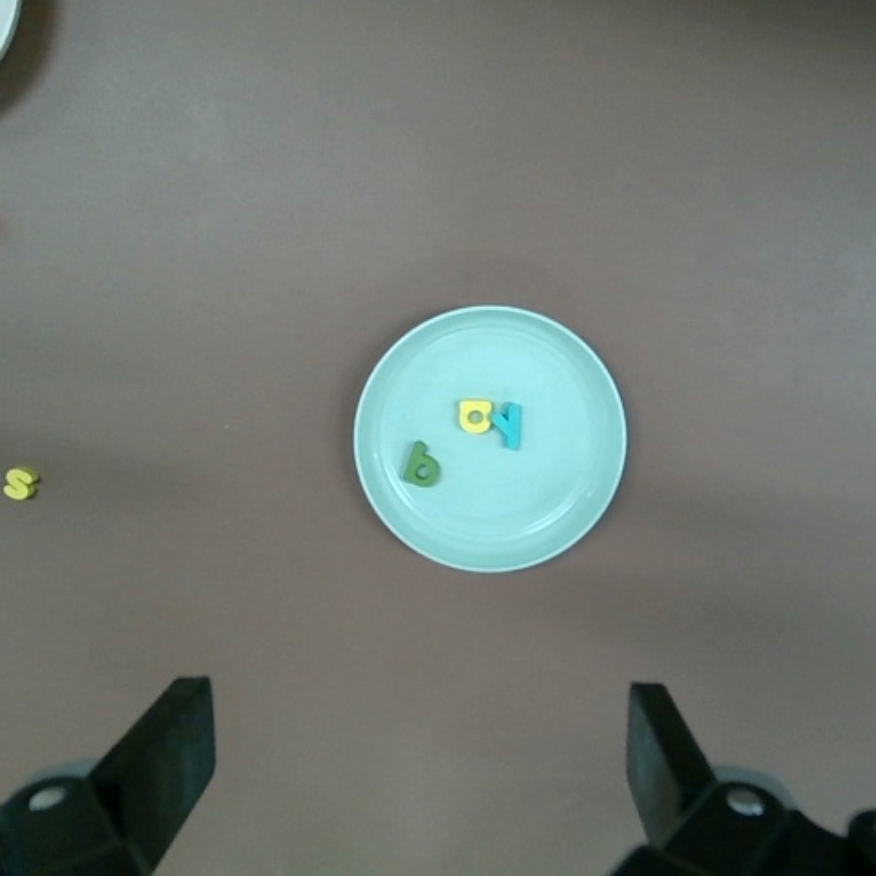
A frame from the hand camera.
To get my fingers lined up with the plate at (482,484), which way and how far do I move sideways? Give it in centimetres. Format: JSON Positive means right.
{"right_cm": 2}
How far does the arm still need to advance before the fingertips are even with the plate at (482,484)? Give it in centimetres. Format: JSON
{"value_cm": 38}
